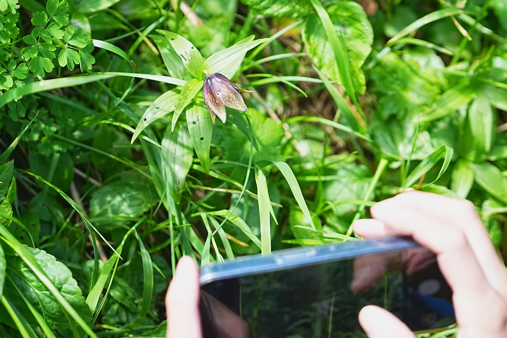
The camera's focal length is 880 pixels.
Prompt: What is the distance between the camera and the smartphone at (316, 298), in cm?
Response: 49 centimeters

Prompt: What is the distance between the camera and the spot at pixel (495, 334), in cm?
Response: 46 centimeters

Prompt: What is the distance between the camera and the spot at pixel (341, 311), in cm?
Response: 49 centimeters

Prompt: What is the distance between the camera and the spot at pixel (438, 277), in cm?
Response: 49 centimeters

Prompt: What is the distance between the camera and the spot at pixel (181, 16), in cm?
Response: 69 centimeters

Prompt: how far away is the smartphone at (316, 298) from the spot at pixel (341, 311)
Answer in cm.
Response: 2 centimeters

